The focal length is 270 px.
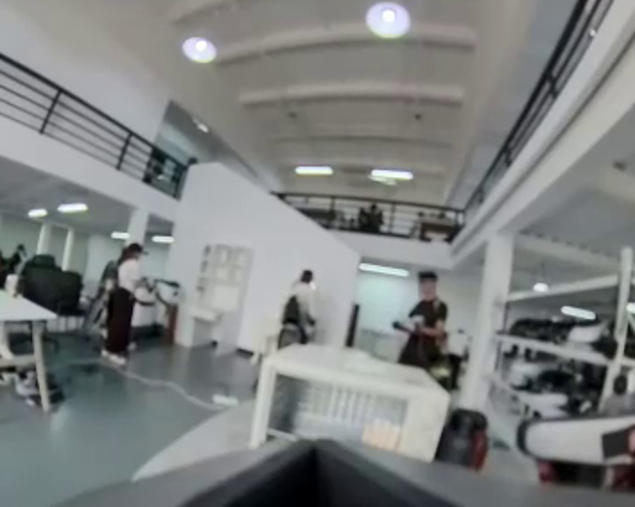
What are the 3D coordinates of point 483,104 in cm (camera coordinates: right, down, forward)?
(285.1, -270.0, 416.9)

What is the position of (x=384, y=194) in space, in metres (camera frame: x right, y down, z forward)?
(2.012, -1.813, 8.109)

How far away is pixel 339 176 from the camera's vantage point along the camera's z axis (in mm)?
8618

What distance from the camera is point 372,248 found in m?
5.33

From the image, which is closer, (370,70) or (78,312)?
(78,312)

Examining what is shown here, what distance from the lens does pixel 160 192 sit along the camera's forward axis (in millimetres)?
4880

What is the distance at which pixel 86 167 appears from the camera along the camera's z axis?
3.42 meters

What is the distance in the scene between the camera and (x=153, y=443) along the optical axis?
4.375ft

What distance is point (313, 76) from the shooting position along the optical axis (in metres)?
5.69

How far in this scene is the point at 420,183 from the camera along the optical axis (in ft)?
25.95

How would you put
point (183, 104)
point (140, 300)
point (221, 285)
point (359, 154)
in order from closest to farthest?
1. point (140, 300)
2. point (221, 285)
3. point (183, 104)
4. point (359, 154)

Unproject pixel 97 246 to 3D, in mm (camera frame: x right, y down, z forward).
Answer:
(-4914, -355, 5105)

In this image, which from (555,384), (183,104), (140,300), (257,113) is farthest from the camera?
(257,113)

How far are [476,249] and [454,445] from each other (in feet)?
12.40

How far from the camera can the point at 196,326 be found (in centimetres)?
409.0

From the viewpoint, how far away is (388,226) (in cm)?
602.8

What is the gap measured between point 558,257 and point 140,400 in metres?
5.08

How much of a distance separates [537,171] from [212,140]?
670.4cm

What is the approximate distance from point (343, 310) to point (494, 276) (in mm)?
2218

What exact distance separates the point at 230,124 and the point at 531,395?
24.876 ft

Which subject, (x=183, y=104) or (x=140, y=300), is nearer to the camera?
(x=140, y=300)

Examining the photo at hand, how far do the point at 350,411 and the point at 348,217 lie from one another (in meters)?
5.81

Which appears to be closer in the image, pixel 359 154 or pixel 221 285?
pixel 221 285
